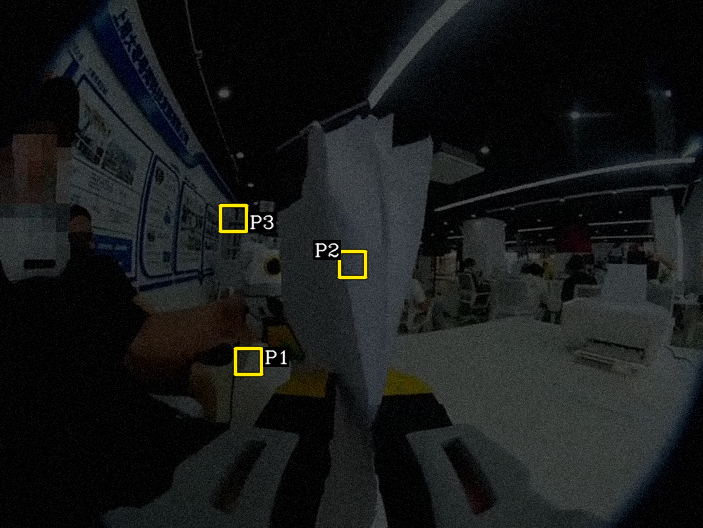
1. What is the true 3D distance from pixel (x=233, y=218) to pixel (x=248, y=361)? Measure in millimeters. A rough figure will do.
5512 mm
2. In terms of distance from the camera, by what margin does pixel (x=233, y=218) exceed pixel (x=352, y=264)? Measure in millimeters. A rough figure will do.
4985 mm
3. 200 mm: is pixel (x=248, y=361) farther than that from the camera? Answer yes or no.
yes
